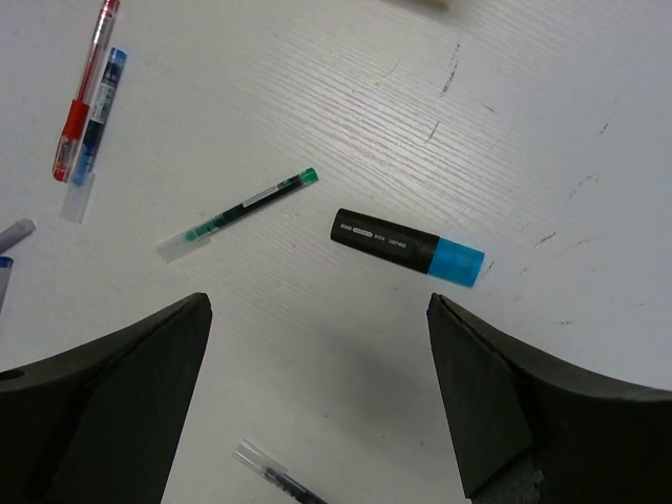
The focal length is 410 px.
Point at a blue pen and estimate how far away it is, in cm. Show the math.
Location: (82, 177)
Edges: (70, 220), (119, 49)
Apparent size = √((119 − 70)² + (220 − 49)²) = 178 px
Real size ≈ 14.2 cm
Distance from the camera = focal length × real size / apparent size = 410 × 14.2 / 178 = 32.7 cm
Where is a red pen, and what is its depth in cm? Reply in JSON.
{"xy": [74, 128], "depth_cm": 32.6}
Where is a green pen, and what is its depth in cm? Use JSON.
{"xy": [190, 240], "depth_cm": 32.0}
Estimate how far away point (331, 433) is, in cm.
32.0
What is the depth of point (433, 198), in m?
0.29
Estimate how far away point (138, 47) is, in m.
0.32
